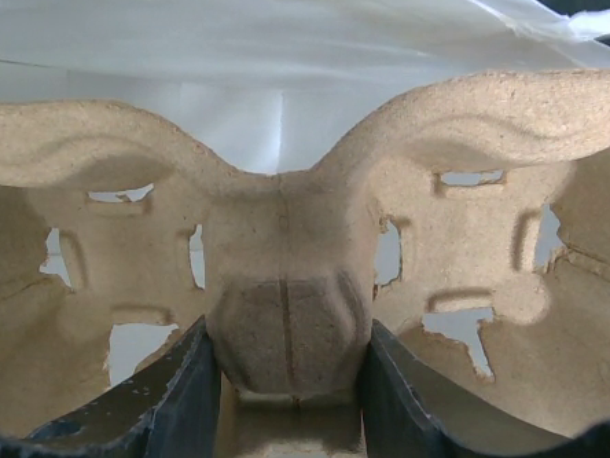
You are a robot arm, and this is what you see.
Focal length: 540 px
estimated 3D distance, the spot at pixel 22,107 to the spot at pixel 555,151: 10.4 centimetres
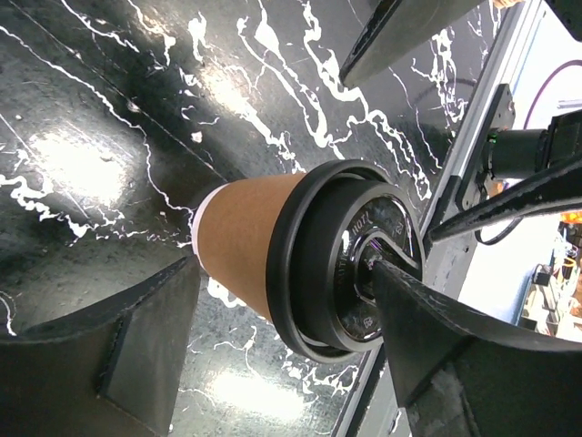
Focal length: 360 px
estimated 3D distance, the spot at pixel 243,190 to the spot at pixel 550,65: 72.5 centimetres
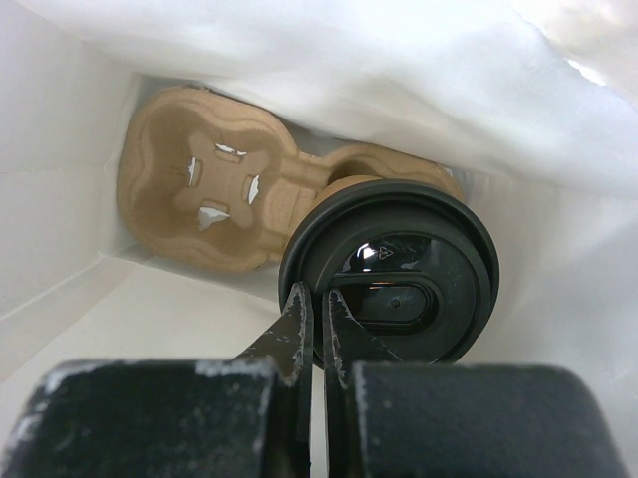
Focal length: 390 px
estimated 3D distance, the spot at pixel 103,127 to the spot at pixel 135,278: 8.6 centimetres
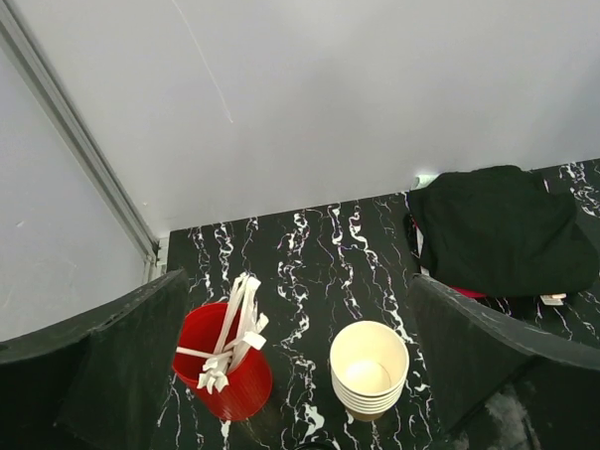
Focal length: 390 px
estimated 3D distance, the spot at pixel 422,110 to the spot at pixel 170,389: 62.0 centimetres
